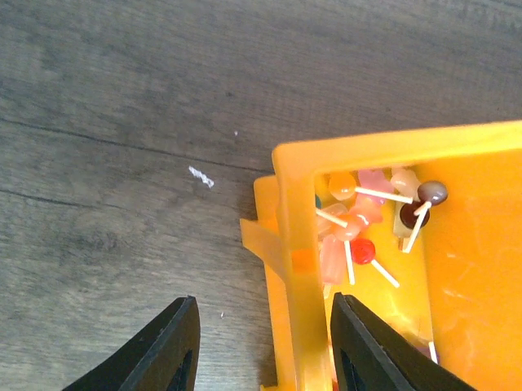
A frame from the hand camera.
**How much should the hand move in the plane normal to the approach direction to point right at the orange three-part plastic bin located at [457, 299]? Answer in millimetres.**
Right 105 millimetres and down 52 millimetres.

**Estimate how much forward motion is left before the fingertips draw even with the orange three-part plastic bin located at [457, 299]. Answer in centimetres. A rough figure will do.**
About 6 centimetres.

